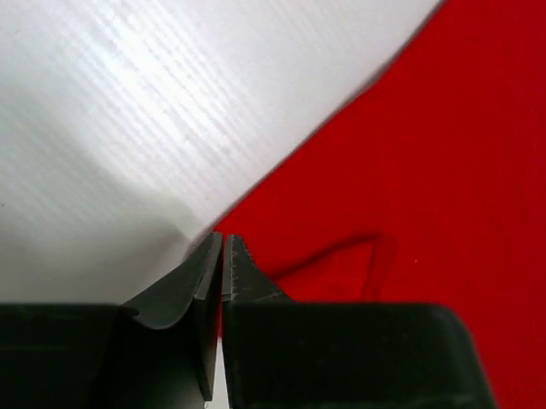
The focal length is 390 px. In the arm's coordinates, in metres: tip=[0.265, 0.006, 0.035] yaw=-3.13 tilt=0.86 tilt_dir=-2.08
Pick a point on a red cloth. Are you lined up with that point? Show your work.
Red cloth: at (420, 196)
Where the gripper would land if lowered vertically: (197, 229)
Gap right in the image ≈ 0.144 m
Gap up in the image ≈ 0.004 m
Image right, in the arm's axes = (cos(yaw), sin(yaw)) = (cos(-3.13), sin(-3.13)) = (-1.000, -0.012)
Image up, in the arm's axes = (-sin(yaw), cos(yaw)) = (0.012, -1.000)
Move = gap right × image right + gap up × image up = 0.144 × (-1.000, -0.012) + 0.004 × (0.012, -1.000) = (-0.144, -0.006) m
Target = tip + move = (0.265, 0.006) + (-0.144, -0.006) = (0.121, 0.000) m
Length of the move = √((-0.144)² + (-0.006)²) = 0.144 m
Lined up (within 0.02 m)? 0.144 ≥ 0.02, so no
